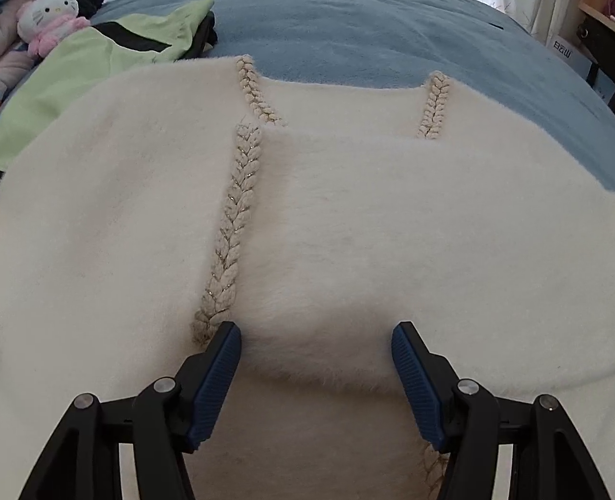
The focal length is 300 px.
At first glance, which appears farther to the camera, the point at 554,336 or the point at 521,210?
the point at 521,210

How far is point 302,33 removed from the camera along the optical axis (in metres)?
0.30

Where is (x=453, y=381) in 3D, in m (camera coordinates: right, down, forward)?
(0.043, 0.039, 0.073)

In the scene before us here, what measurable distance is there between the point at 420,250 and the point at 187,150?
0.15 meters

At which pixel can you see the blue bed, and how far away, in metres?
(362, 34), 0.306 metres

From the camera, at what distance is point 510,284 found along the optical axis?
0.13 m

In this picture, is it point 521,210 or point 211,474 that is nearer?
point 211,474

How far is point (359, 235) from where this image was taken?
0.14 meters

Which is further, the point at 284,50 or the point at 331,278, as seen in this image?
the point at 284,50

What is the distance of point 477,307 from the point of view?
0.407 ft

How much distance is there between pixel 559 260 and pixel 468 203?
0.08m

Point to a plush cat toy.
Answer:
[53,17]

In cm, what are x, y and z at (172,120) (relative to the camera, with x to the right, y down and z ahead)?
(-9.4, -9.0, 17.7)

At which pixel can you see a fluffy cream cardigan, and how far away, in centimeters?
[362,226], 14.4 centimeters

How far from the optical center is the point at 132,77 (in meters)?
0.17

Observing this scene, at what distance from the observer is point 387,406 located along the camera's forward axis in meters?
0.10

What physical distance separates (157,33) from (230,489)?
1.353 feet

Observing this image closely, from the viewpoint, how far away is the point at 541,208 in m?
0.16

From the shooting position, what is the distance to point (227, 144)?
0.581 ft

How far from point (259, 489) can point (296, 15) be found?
1.626ft
